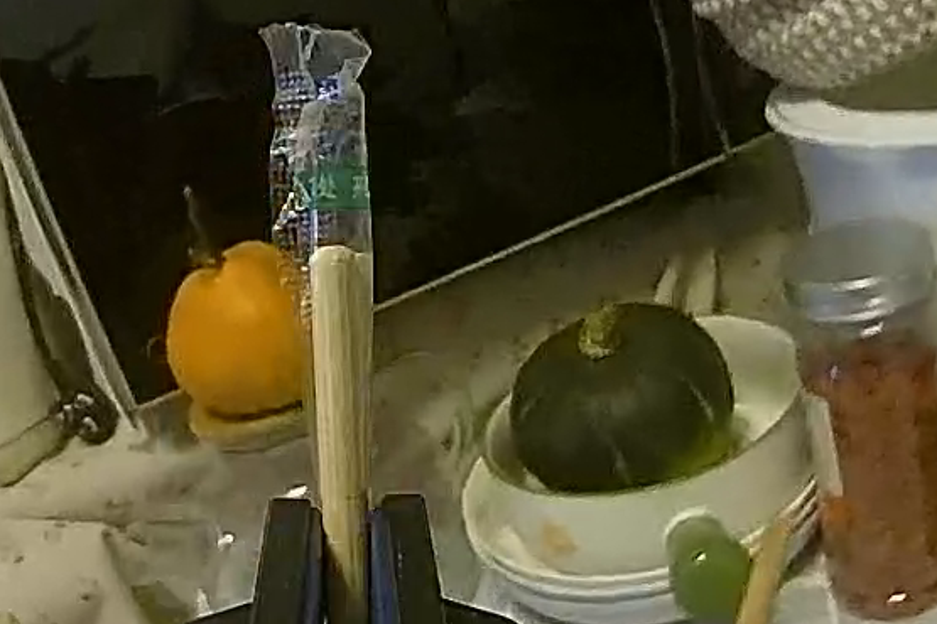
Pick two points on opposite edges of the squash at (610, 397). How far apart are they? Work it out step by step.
Real span: about 9.7 cm
Edges: (510, 416), (729, 376)
Span in pixels = sqrt((729 - 510)^2 + (416 - 376)^2) = 223 px
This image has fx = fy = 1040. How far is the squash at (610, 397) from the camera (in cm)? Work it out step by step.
Distance = focal length * real span / span in pixels = 1040 * 9.7 / 223 = 45.2 cm
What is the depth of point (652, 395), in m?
0.415
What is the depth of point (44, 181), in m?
0.500
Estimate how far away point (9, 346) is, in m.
0.603
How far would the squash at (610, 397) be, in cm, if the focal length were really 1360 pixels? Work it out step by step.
Distance = focal length * real span / span in pixels = 1360 * 9.7 / 223 = 59.2 cm
